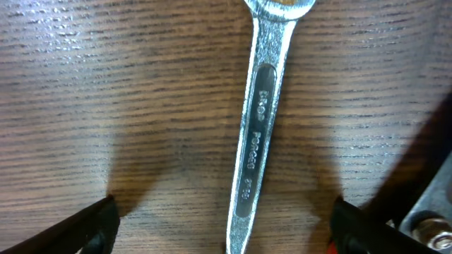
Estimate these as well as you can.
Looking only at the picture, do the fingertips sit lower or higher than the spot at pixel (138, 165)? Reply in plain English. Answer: In the picture, the fingertips appear lower than the spot at pixel (138, 165).
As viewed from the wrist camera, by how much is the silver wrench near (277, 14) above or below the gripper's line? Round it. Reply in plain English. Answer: The gripper's vertical error to the silver wrench near (277, 14), expressed in its own frame, is 7 centimetres up.
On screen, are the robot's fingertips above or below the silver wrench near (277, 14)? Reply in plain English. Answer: The robot's fingertips appear below the silver wrench near (277, 14) in the photo.
